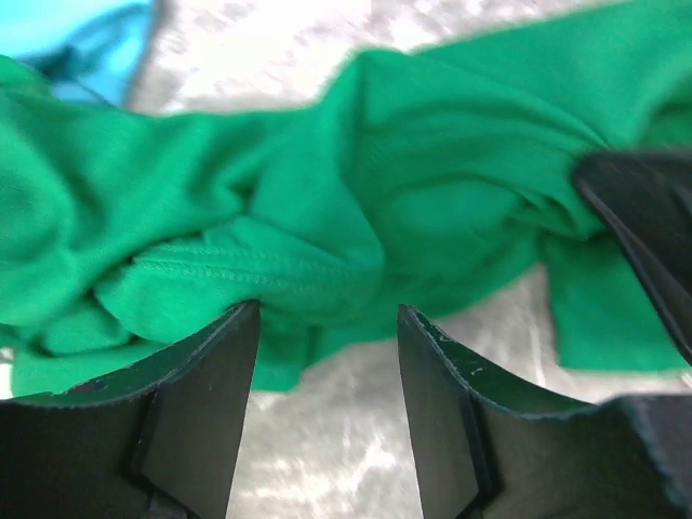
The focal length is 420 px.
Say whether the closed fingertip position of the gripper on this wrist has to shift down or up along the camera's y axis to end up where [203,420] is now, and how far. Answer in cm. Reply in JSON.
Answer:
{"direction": "down", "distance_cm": 1.8}

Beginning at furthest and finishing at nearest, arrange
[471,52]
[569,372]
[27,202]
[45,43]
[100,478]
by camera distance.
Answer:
[569,372] > [45,43] > [471,52] > [27,202] > [100,478]

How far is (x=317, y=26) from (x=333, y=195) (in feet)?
0.455

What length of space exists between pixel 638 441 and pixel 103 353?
0.188m

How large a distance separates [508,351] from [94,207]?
224 millimetres

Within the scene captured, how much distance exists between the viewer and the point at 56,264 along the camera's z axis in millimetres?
143

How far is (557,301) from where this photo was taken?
0.239 metres

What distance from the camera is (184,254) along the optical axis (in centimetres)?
14.4

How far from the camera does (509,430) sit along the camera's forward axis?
0.162 ft

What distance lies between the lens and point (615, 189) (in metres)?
0.145

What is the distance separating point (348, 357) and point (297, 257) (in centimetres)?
12.4

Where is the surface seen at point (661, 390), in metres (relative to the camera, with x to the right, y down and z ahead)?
(0.194, 0.079, 0.256)

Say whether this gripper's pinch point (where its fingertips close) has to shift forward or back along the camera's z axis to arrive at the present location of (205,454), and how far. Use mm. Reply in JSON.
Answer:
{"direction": "back", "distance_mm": 54}

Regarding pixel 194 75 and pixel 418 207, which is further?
pixel 194 75

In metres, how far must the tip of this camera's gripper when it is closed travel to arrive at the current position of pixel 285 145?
0.061

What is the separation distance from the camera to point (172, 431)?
0.077 metres

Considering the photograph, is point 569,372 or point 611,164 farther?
point 569,372

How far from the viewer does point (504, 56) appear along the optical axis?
0.162 meters

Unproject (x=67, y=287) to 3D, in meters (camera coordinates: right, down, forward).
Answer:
(-0.096, 0.009, 0.145)

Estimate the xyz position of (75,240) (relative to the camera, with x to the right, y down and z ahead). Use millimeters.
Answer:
(-88, -7, 137)

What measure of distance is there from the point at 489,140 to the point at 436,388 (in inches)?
4.33

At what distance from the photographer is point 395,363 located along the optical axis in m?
0.250

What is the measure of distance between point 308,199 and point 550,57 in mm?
108

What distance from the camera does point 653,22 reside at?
0.505 ft

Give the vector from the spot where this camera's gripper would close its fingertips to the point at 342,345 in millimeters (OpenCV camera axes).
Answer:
(5, 29, 86)

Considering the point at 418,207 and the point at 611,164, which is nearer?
the point at 611,164

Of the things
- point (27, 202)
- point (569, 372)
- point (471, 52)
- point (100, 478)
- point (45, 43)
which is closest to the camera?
point (100, 478)
